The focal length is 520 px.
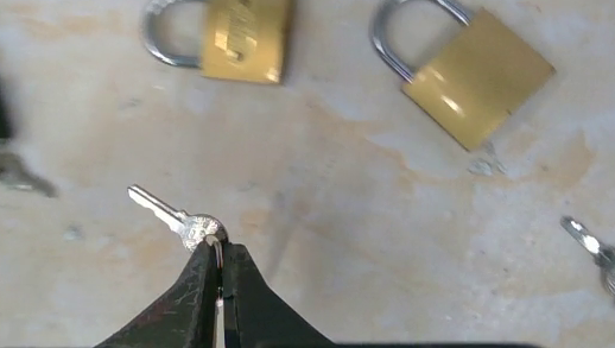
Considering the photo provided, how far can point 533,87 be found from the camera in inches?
6.92

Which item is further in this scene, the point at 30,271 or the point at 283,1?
the point at 30,271

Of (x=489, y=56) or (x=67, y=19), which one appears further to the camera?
(x=67, y=19)

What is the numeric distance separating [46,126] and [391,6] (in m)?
0.15

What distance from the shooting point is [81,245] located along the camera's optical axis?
219 mm

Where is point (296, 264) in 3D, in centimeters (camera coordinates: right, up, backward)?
(-0.5, -3.6, -20.4)

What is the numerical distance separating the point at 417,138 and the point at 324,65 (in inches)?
1.71

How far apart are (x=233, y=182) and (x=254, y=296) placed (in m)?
0.11

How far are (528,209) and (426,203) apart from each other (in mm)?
34

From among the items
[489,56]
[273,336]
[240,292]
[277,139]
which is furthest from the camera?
[277,139]

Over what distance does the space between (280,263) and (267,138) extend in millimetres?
50

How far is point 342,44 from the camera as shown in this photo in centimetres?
19.5

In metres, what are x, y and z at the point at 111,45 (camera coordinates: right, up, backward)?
(-0.084, 0.055, -0.210)

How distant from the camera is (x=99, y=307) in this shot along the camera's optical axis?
0.22 meters

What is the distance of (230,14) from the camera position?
0.19 m

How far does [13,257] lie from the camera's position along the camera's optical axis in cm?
22.5

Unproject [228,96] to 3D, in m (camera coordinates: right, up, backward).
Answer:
(-0.032, 0.031, -0.203)

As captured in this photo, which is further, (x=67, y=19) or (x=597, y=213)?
(x=67, y=19)

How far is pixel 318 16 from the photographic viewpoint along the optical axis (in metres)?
0.20

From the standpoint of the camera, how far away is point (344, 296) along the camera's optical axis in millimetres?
202

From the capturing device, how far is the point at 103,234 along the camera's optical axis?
21.7 centimetres

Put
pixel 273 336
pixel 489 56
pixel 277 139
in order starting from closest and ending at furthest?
pixel 273 336 → pixel 489 56 → pixel 277 139

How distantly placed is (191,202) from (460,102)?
0.11m
